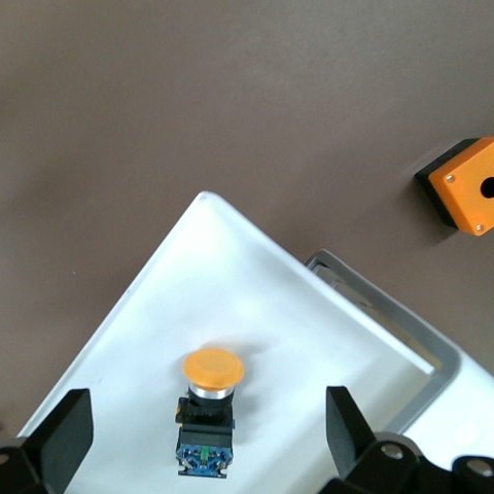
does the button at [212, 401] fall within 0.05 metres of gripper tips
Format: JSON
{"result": false}
